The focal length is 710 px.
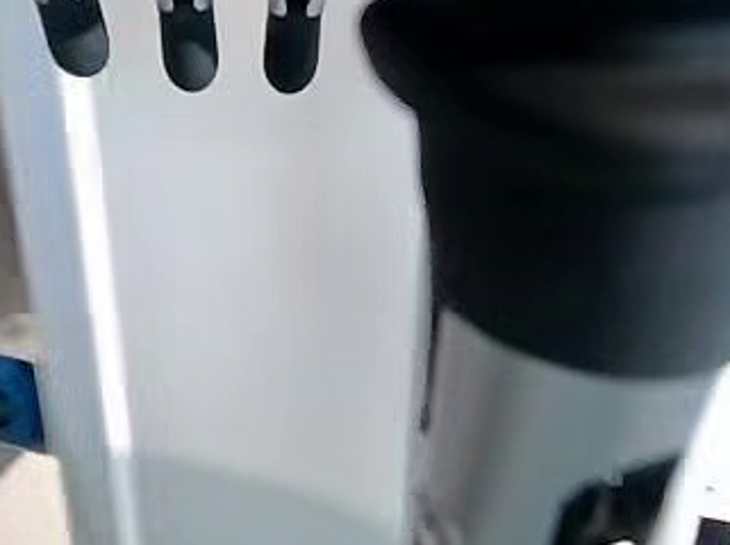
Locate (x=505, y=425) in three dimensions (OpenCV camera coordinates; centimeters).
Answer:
(1.4, 1.6, 7.6)

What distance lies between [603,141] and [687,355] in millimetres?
23

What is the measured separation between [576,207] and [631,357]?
0.016 meters

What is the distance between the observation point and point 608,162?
5.9 cm

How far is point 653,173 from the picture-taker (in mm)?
58

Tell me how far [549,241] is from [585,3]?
19 millimetres

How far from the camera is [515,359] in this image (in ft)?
0.237

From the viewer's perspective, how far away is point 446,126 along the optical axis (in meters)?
0.066

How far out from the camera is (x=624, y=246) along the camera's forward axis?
0.205 ft

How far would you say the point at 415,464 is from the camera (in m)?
0.215

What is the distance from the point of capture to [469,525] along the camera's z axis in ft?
0.274

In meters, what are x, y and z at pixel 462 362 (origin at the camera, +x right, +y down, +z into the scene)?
(0.010, 0.010, 0.077)

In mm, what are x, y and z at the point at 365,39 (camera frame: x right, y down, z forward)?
(0, -23, 73)

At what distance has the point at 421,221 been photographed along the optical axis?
0.194 m

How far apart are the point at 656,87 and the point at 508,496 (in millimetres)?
44

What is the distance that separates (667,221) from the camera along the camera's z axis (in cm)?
6.1
